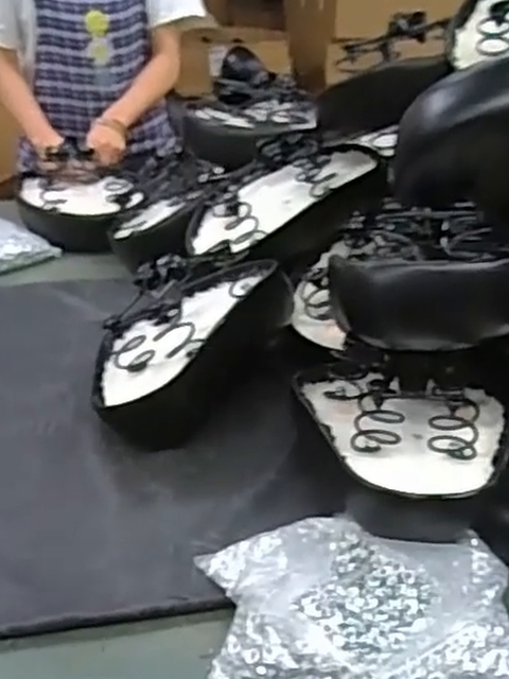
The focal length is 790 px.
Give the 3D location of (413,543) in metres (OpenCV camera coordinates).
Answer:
(0.132, 0.170, 0.638)

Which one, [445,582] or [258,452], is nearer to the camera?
[445,582]

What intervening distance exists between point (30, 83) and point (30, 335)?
2.367 ft

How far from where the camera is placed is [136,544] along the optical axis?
0.676m

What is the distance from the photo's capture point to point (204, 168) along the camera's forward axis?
4.090 feet

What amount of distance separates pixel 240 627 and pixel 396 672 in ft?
0.394

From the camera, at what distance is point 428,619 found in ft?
1.908

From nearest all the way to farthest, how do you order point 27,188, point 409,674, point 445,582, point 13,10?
point 409,674 < point 445,582 < point 27,188 < point 13,10

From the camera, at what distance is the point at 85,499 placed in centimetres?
73.2

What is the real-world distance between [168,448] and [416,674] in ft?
1.174

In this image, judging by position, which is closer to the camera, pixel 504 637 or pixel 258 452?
pixel 504 637

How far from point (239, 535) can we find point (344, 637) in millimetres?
160

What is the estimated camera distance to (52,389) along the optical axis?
2.970 ft

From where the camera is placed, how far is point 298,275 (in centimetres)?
97.8

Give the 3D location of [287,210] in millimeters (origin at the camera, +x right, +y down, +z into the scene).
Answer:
(46, -168, 1089)

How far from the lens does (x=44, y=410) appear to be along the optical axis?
86.7 cm

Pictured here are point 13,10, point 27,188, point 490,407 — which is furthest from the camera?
point 13,10

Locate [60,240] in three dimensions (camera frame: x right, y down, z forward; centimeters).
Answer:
(-31.1, -15.5, 133.3)

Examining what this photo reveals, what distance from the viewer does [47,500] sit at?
73.0cm

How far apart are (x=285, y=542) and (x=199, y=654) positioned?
4.53 inches

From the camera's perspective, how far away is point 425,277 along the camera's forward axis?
606 millimetres

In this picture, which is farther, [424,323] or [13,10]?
[13,10]

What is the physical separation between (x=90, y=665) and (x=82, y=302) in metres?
0.638
